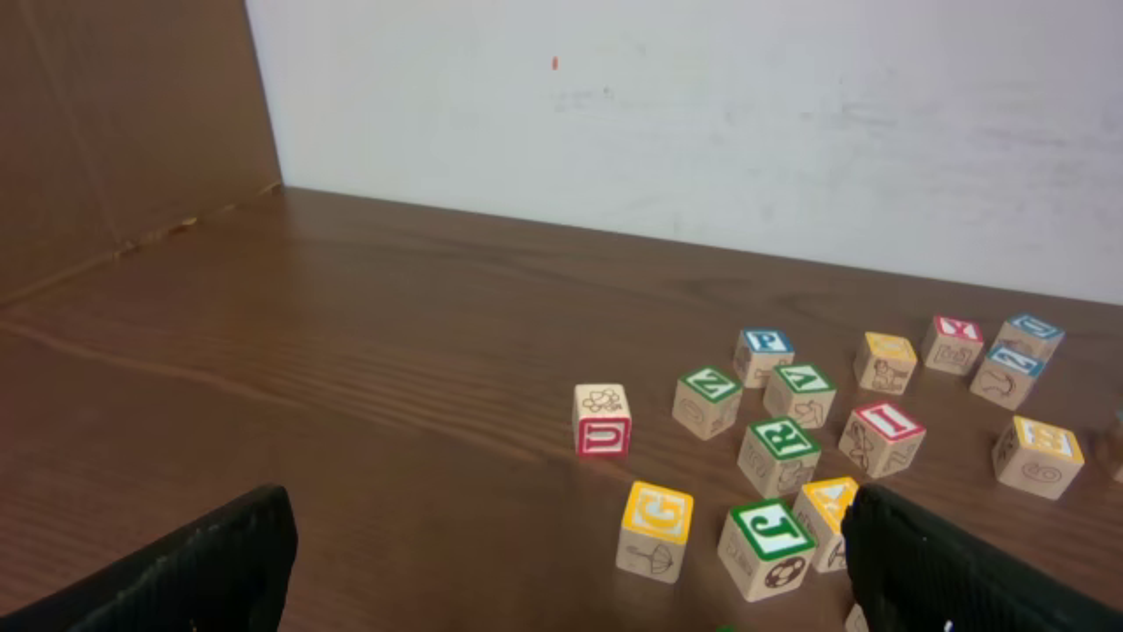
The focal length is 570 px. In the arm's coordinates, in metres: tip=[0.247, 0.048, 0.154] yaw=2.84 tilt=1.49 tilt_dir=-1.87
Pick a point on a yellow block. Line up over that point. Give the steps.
Yellow block: pixel (660, 508)
Where the gripper would land: below the picture
Offset right in the picture ≈ 0.052 m
Offset up in the picture ≈ 0.119 m
Picture right, in the arm's axes = (cos(yaw), sin(yaw)) = (cos(2.84), sin(2.84)) = (-0.955, 0.297)
Picture up, in the arm's axes = (-sin(yaw), cos(yaw)) = (-0.297, -0.955)
Move = offset right × picture right + offset up × picture up = 0.052 × (-0.955, 0.297) + 0.119 × (-0.297, -0.955) = (-0.085, -0.098) m
Goal = tip + move = (0.247, 0.048) + (-0.085, -0.098) = (0.162, -0.050) m
Distance to move = √((-0.085)² + (-0.098)²) = 0.130 m
Lined up before moving (within 0.02 m)? 0.130 ≥ 0.02, so no
